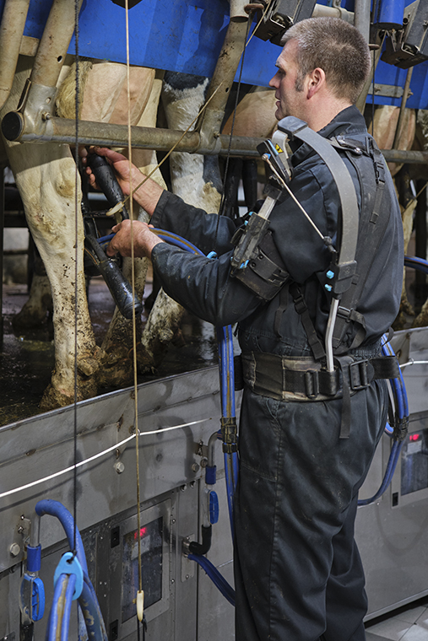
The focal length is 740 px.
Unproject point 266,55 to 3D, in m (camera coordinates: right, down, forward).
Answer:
(0.20, -1.00, 2.76)

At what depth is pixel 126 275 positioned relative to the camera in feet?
10.0

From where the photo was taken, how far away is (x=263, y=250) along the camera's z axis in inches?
61.6

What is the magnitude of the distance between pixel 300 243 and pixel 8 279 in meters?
7.93

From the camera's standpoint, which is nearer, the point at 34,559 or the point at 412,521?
the point at 34,559

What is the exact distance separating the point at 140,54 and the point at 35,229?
0.68m

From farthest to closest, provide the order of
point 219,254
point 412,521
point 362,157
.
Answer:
1. point 412,521
2. point 219,254
3. point 362,157

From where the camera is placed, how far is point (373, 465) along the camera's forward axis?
9.90 ft

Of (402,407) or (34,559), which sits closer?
(34,559)

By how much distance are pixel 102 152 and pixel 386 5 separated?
4.05 ft

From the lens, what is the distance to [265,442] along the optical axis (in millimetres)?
1684

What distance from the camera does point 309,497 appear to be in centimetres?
166

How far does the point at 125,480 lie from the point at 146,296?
14.2 feet

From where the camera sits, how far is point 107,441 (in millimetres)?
1999

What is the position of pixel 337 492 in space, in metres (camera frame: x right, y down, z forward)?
(0.28, 0.39, 1.69)

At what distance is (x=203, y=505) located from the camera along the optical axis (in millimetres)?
2442

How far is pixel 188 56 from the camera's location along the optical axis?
99.9 inches

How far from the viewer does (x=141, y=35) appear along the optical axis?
92.9 inches

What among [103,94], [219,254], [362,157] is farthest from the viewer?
[103,94]

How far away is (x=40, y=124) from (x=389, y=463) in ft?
5.55

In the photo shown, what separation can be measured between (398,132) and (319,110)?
5.78 feet

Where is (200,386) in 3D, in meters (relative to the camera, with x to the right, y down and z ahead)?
(-0.04, 0.21, 2.33)

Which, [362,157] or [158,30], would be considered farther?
[158,30]
